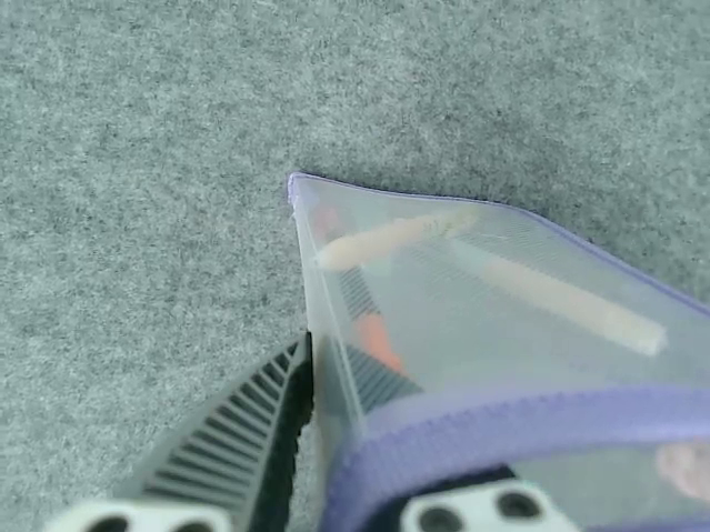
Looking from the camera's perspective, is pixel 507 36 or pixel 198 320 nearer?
pixel 198 320

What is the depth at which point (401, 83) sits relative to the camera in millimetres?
278

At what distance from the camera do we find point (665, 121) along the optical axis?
0.298m

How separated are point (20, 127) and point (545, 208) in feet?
0.921

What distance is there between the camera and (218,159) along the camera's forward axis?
0.263 m

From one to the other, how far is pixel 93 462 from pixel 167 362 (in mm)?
59

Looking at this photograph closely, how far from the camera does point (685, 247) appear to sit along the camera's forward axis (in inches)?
11.61

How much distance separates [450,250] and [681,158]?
172 mm

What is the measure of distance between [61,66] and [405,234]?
196 millimetres

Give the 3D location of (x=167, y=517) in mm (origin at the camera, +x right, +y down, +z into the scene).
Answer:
(-27, 36, 71)

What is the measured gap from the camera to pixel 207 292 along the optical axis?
0.851 ft

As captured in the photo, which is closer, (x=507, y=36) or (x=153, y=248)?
(x=153, y=248)

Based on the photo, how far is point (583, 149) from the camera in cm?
29.0

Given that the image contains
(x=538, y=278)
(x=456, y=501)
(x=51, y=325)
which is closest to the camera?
(x=456, y=501)

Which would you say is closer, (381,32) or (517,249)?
(517,249)

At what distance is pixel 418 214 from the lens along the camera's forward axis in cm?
24.9

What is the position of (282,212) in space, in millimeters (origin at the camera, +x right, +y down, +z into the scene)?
(-38, -28, 266)

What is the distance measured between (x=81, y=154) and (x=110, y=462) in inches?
6.11

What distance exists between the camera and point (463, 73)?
0.930 feet

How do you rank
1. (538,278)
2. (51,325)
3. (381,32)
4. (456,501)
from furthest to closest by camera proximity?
(381,32) > (51,325) > (538,278) > (456,501)

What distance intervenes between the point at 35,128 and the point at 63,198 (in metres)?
0.039

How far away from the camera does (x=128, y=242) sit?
256mm

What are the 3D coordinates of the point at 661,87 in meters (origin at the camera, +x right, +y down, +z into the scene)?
(0.182, -0.106, 0.299)
